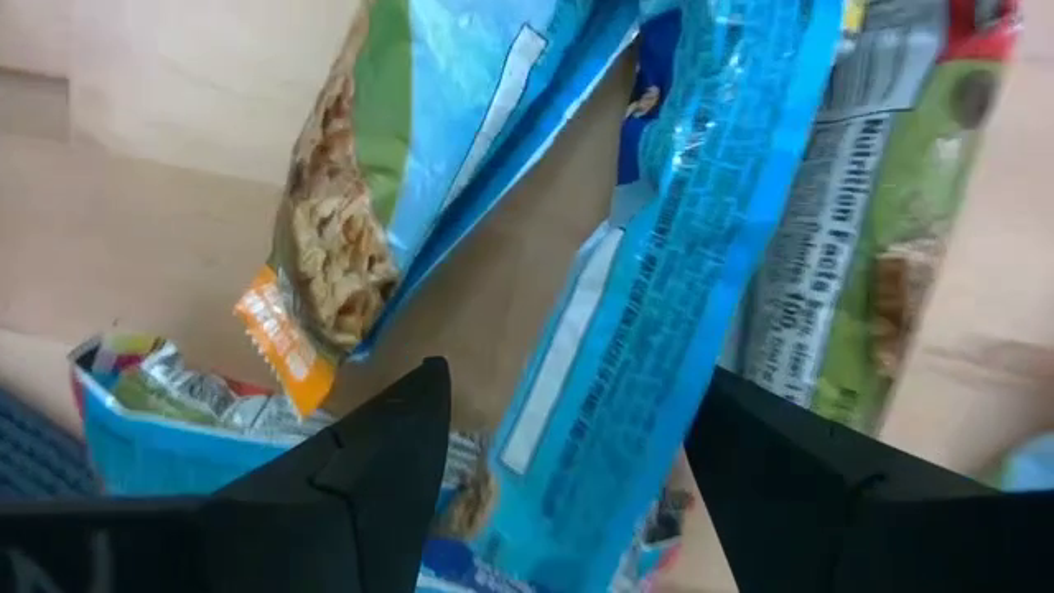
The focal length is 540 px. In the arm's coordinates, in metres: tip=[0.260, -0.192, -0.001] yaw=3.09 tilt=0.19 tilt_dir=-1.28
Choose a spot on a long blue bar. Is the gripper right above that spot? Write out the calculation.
Long blue bar: pixel (659, 280)
Going straight down, the gripper lands at: (575, 386)
Offset right in the image ≈ 0.012 m
Offset up in the image ≈ 0.026 m
Image right, in the arm's axes = (cos(yaw), sin(yaw)) = (cos(3.09), sin(3.09)) = (-0.999, 0.052)
Image up, in the arm's axes = (-sin(yaw), cos(yaw)) = (-0.052, -0.999)
Move = offset right × image right + offset up × image up = 0.012 × (-0.999, 0.052) + 0.026 × (-0.052, -0.999) = (-0.013, -0.025) m
Target = tip + move = (0.260, -0.192) + (-0.013, -0.025) = (0.247, -0.217) m
Length of the move = √((-0.013)² + (-0.025)²) = 0.028 m
Lined up (within 0.02 m)? 0.028 ≥ 0.02, so no
